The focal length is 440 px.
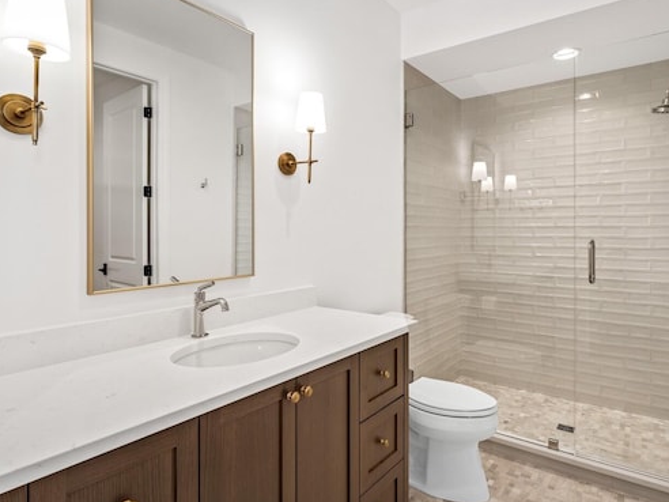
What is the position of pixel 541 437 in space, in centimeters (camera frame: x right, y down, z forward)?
(115, 102, 238)

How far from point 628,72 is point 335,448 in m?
2.45

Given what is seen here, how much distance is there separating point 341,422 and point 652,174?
2197 mm

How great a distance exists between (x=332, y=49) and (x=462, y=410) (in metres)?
1.81

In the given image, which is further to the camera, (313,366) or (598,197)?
(598,197)

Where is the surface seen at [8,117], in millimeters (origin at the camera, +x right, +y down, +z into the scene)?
(-809, -335, 1156)

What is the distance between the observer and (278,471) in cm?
114

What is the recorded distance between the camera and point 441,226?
2820mm

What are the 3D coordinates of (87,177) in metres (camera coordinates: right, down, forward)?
(-0.70, -0.21, 1.31)

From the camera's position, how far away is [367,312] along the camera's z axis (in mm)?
2396

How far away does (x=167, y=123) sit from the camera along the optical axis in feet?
4.96

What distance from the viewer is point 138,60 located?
1.43m

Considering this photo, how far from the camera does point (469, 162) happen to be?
271 cm

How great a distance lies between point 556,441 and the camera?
2316 mm

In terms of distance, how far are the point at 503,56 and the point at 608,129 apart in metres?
0.74

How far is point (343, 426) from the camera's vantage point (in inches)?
53.1

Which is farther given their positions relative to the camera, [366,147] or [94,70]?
[366,147]

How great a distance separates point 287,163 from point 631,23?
1889 mm

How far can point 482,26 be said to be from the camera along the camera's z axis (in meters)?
2.32

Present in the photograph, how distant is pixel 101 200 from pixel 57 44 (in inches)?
16.6

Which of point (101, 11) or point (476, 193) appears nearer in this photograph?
point (101, 11)
